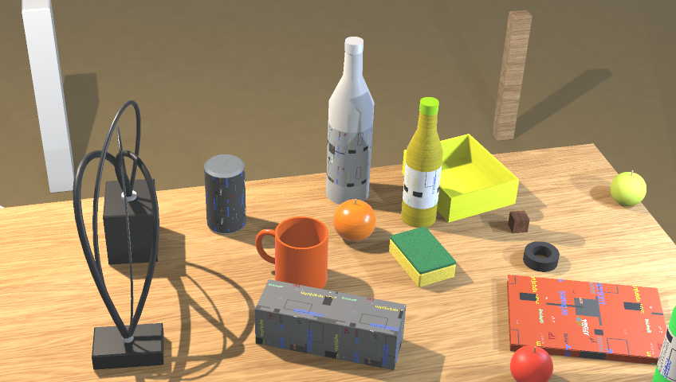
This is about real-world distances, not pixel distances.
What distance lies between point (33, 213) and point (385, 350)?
682 millimetres

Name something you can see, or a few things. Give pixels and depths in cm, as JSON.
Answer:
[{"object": "mug", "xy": [298, 259], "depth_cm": 157.3}, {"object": "book", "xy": [586, 319], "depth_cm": 157.0}]

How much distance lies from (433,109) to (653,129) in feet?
7.984

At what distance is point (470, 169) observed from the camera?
1913 millimetres

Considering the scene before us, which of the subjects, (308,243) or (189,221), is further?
(189,221)

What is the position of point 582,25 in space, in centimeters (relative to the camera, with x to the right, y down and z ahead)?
(107.3, -73.0, 456.0)

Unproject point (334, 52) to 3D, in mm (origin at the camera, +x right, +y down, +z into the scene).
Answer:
(-15, -573, 4278)

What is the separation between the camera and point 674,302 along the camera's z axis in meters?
1.629

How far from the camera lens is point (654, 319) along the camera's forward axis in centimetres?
157.5

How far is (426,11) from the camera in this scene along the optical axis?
4622 millimetres

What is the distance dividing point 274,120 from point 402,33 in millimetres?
902

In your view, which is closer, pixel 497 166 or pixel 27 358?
pixel 27 358

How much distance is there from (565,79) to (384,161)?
97.2 cm

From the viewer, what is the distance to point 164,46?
4271 millimetres

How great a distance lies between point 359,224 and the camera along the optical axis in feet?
5.542

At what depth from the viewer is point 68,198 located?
3.385 m

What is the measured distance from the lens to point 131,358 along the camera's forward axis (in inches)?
57.66

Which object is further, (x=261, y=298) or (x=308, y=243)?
(x=308, y=243)
